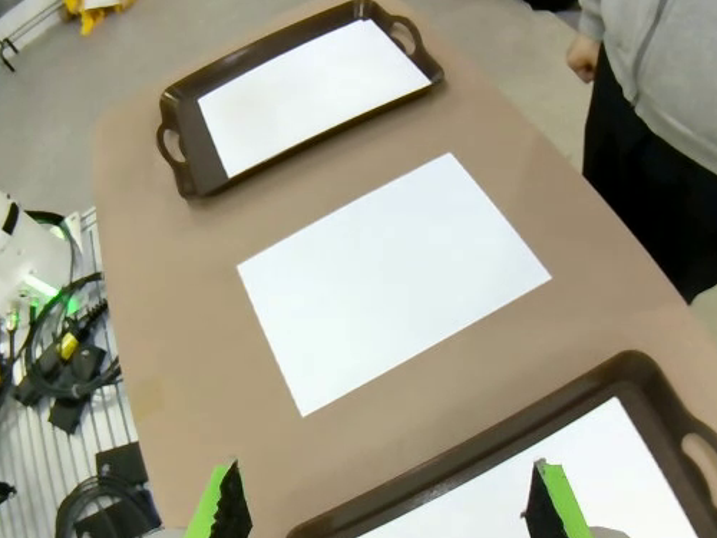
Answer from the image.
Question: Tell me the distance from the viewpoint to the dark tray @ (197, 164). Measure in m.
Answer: 0.613

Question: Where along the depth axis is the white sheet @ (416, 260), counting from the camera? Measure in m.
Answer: 0.497

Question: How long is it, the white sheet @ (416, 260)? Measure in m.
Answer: 0.258

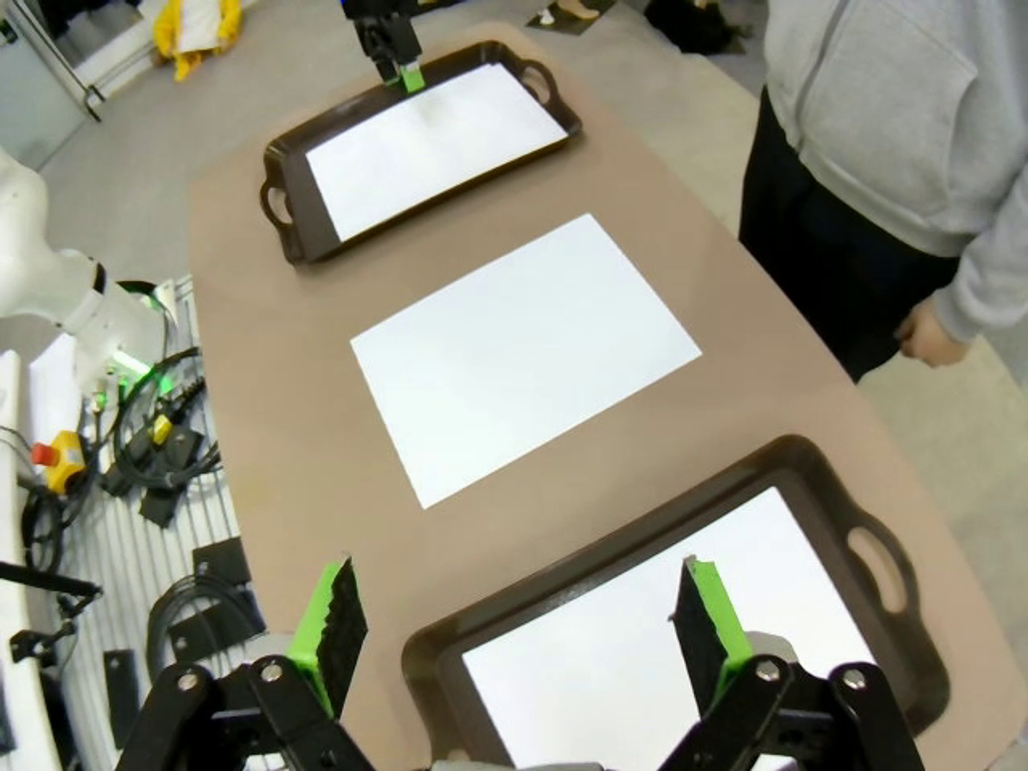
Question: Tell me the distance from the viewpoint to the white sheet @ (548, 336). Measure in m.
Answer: 0.498

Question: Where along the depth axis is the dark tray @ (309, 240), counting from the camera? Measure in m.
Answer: 0.602

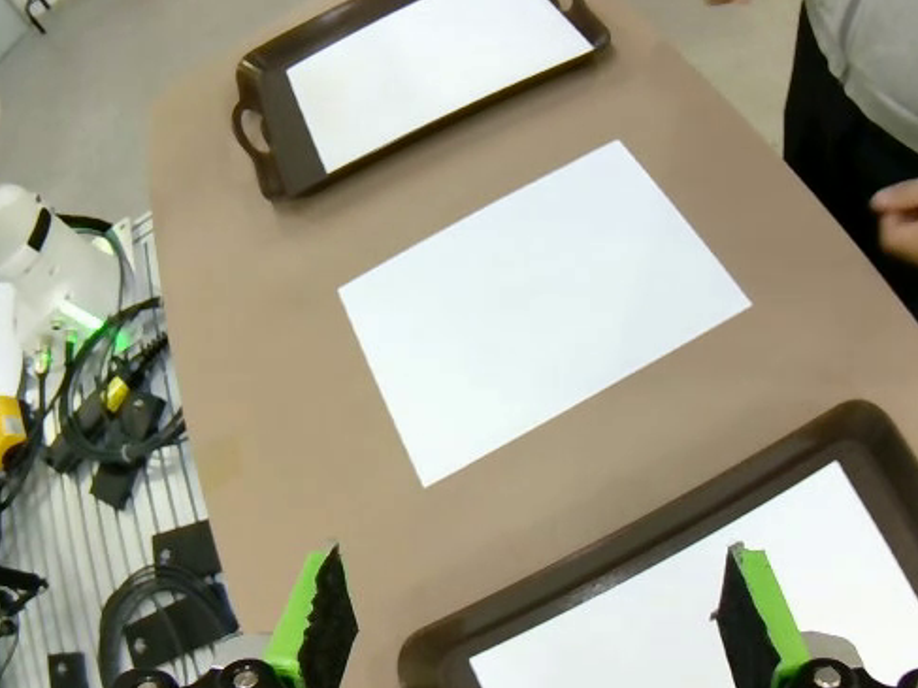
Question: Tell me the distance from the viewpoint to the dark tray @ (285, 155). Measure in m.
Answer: 0.614

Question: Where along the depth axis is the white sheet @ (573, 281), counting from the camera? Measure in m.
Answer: 0.498

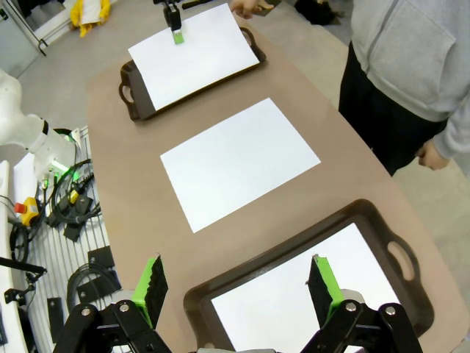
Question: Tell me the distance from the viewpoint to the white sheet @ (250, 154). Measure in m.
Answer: 0.497

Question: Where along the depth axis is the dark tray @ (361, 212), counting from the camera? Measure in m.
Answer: 0.407

